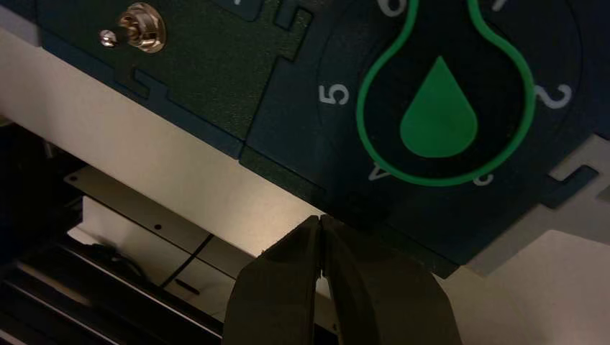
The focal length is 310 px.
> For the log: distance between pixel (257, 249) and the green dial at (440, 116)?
8.8 inches.
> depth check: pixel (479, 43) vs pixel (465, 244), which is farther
Pixel (465, 244).
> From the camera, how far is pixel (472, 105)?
3.0 inches.
